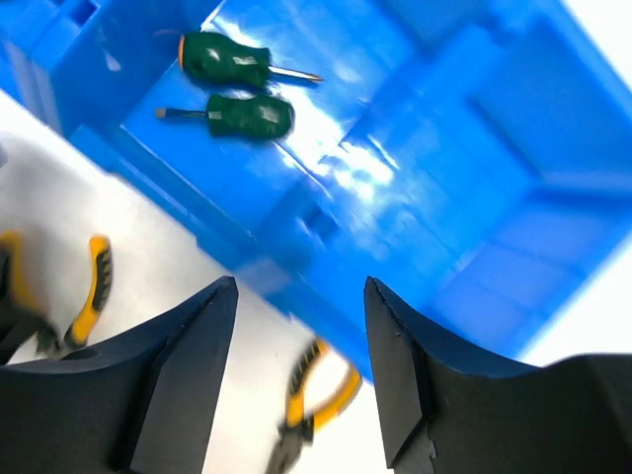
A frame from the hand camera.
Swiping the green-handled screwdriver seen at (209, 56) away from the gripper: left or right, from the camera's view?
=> Left.
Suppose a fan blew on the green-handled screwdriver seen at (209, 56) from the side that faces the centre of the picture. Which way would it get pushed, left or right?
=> Left.
